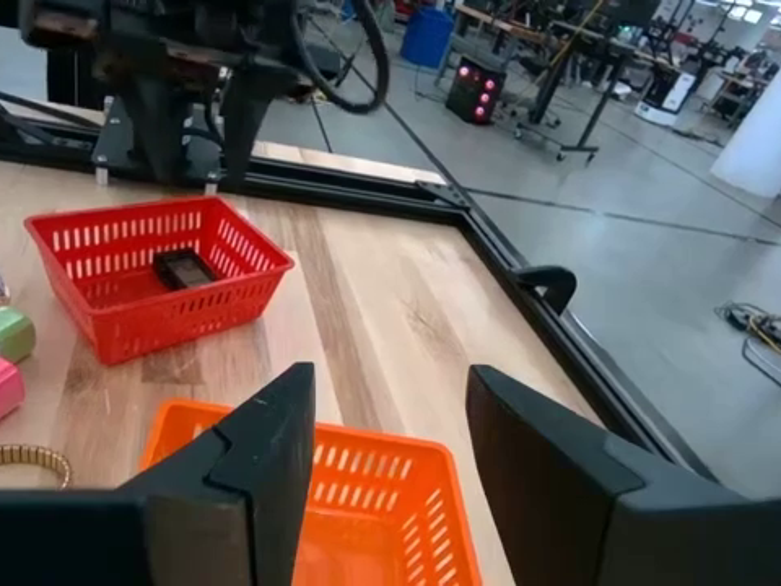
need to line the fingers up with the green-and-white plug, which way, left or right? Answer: Left, I think.
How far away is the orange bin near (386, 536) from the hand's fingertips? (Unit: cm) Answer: About 21.7 cm straight-line.
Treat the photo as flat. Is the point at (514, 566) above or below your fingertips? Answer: The point at (514, 566) appears below the fingertips in the photo.
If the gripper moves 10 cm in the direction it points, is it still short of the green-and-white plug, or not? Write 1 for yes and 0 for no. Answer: 1
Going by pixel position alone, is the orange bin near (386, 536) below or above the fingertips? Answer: In the photo, the orange bin near (386, 536) is below the fingertips.
